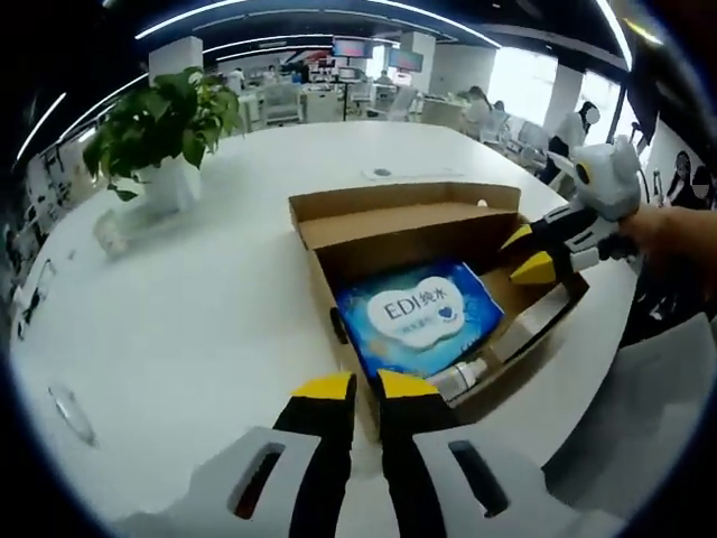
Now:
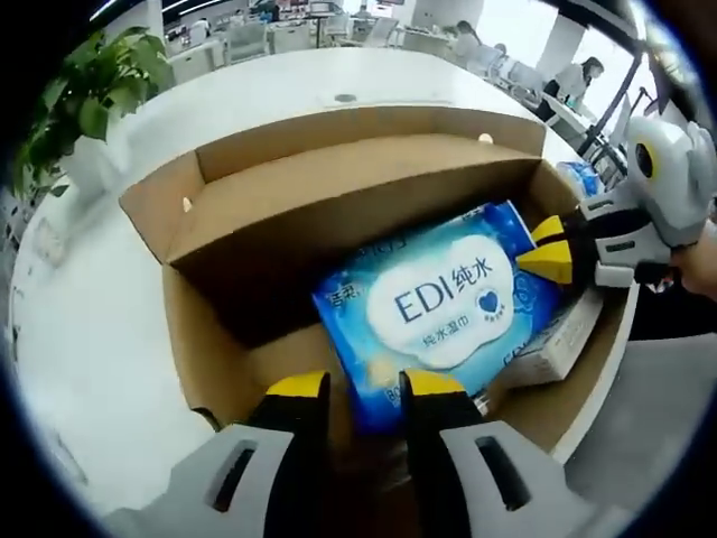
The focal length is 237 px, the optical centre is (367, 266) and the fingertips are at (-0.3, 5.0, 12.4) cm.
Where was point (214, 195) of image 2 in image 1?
[305, 228]
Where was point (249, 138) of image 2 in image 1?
[324, 198]
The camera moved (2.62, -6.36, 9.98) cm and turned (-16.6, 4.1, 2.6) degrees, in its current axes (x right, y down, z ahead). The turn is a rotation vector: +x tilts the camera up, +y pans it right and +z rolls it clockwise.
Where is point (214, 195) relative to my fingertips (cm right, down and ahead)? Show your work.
In image 1: (305, 228)
Lens distortion: too large to triangulate
Depth by eye ≈ 14.0 cm
Right of the camera ≈ -11.1 cm
Down from the camera ≈ -5.2 cm
Offset = (right, down, depth) - fingertips = (-11.1, -5.2, 14.0) - (-0.3, 5.0, 12.4) = (-10.8, -10.2, 1.6) cm
Between the fingers? no
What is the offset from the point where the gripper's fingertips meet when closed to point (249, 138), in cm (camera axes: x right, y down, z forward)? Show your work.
In image 1: (324, 198)
Lens distortion: too large to triangulate
Depth by eye ≈ 18.2 cm
Right of the camera ≈ -11.3 cm
Down from the camera ≈ -12.3 cm
Offset = (right, down, depth) - fingertips = (-11.3, -12.3, 18.2) - (-0.3, 5.0, 12.4) = (-11.0, -17.3, 5.8) cm
Between the fingers? no
